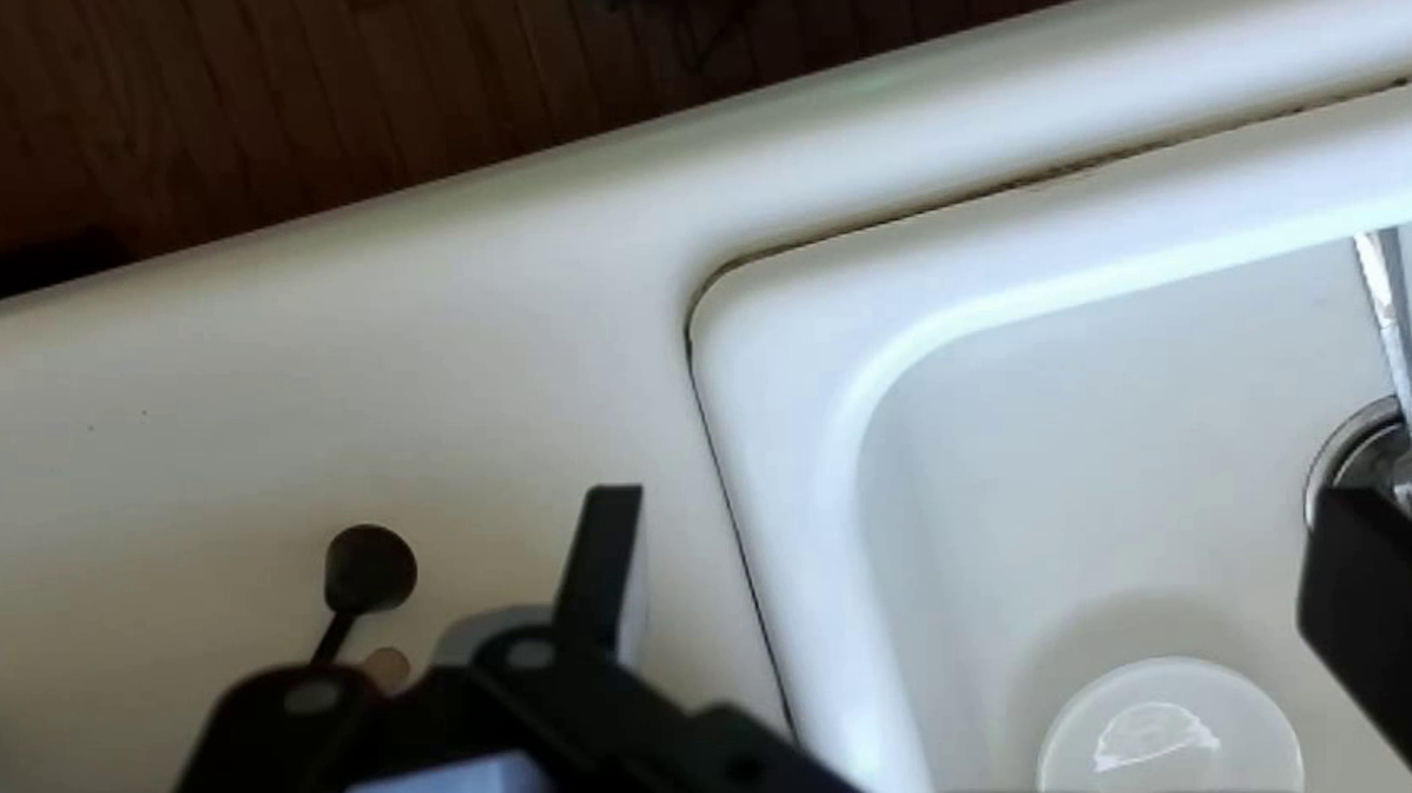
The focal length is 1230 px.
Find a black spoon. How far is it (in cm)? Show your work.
Position in the image: (371, 570)
Edges: (322, 590), (407, 600)
Size in pixels = sqrt((407 - 322)**2 + (600 - 590)**2) = 86 px
True size ~ 3.1 cm
Distance from the camera = focal length * true size / size in pixels = 1230 * 3.1 / 86 = 44.3 cm
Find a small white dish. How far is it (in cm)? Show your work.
Position in the image: (1170, 743)
Edges: (1050, 730), (1291, 725)
Size in pixels = sqrt((1291 - 1050)**2 + (730 - 725)**2) = 241 px
True size ~ 12.8 cm
Distance from the camera = focal length * true size / size in pixels = 1230 * 12.8 / 241 = 65.3 cm
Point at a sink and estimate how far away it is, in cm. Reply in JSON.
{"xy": [806, 483], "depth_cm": 43.6}
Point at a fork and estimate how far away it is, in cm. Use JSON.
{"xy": [1401, 359], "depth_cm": 62.3}
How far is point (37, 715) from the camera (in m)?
0.495
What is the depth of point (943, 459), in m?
0.624
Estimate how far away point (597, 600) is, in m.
0.128
